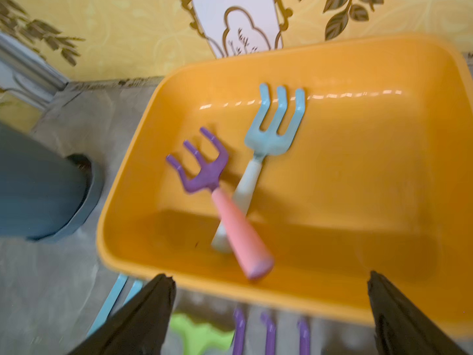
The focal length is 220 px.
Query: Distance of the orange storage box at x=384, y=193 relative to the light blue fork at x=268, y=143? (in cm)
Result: 14.1 cm
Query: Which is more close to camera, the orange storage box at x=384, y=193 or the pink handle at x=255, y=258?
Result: The pink handle
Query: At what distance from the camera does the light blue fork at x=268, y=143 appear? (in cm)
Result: 28.6 cm
